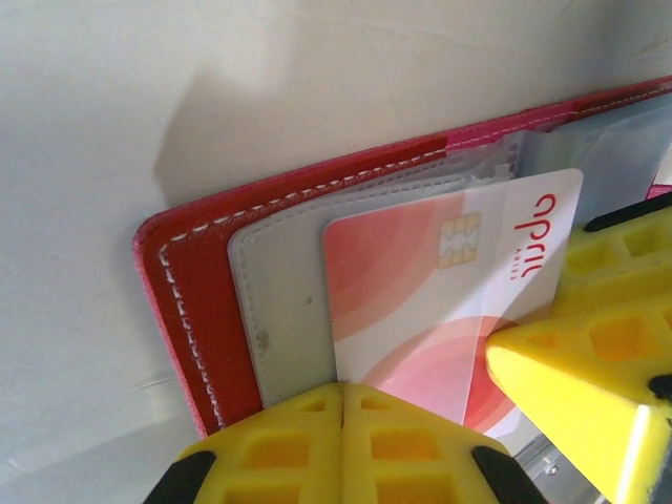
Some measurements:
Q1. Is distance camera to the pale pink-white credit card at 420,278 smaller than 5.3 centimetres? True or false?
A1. false

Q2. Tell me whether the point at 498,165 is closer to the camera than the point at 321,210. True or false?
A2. false

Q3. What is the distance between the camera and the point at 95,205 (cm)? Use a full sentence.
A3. The point at 95,205 appears at a camera distance of 5 centimetres.

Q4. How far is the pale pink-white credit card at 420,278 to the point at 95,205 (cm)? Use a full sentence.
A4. The 3D distance between the pale pink-white credit card at 420,278 and the point at 95,205 comes to 6 centimetres.

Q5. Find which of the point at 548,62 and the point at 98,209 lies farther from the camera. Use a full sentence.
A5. From the camera's viewpoint, the farther of the point at 548,62 and the point at 98,209 is the point at 548,62.

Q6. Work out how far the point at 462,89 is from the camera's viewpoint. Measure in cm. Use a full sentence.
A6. The image puts the point at 462,89 at a depth of 8 centimetres.

